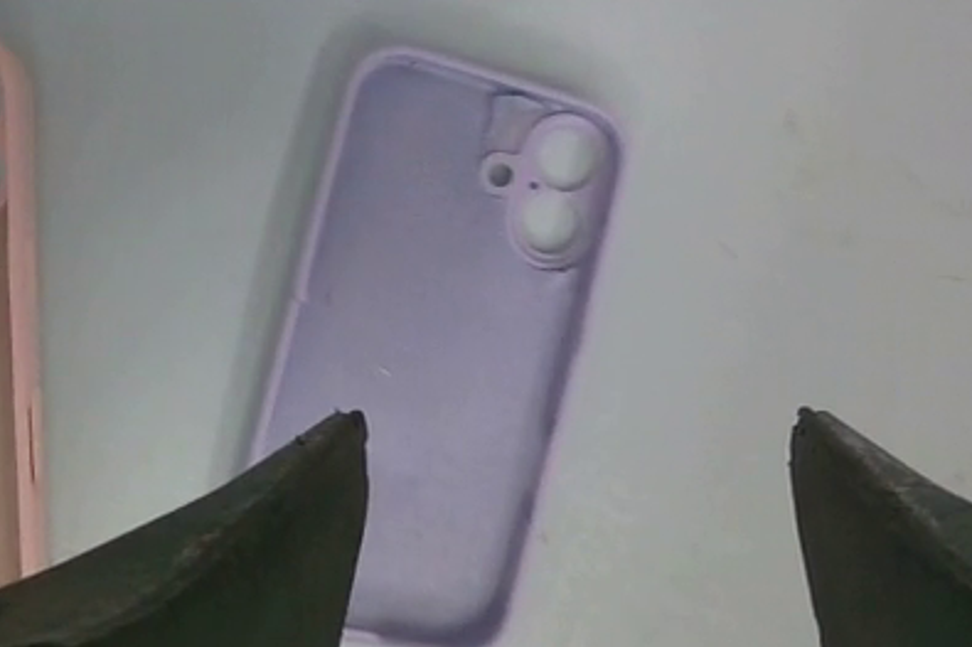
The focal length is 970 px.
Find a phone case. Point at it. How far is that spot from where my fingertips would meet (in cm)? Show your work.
Where the fingertips would meet: pixel (577, 429), depth ≈ 14.9 cm
Phone case: pixel (441, 286), depth ≈ 25.6 cm
Ahead = object depth − fingertip depth = 25.6 − 14.9 = 10.7 cm
Right of the fingertips ≈ -3.7 cm
Down from the fingertips ≈ -2.5 cm
Straight-line distance = √(ahead² + right² + down²) = √(10.7² + (-3.7)² + (-2.5)²) = 11.6 cm
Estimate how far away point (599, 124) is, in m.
0.26
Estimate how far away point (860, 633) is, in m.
0.11
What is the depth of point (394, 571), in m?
0.26
